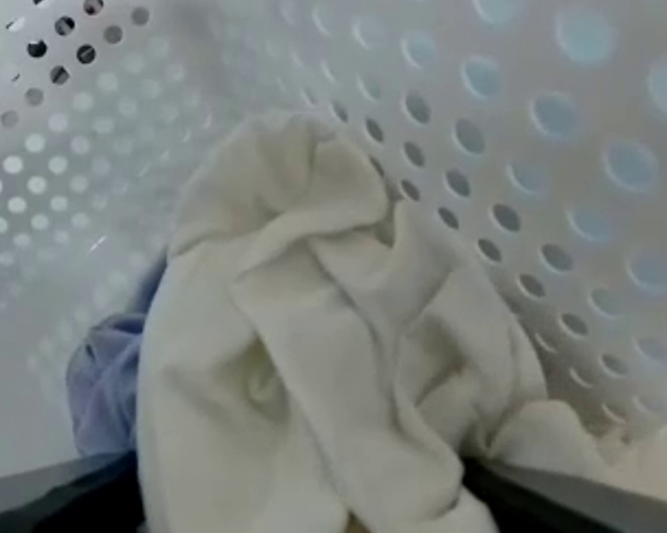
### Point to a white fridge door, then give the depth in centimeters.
not found

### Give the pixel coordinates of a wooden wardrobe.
not in this picture

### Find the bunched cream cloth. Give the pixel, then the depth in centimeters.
(303, 402), 5.5 centimeters

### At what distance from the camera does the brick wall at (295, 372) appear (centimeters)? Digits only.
brick wall not visible

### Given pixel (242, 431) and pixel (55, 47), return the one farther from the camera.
pixel (55, 47)

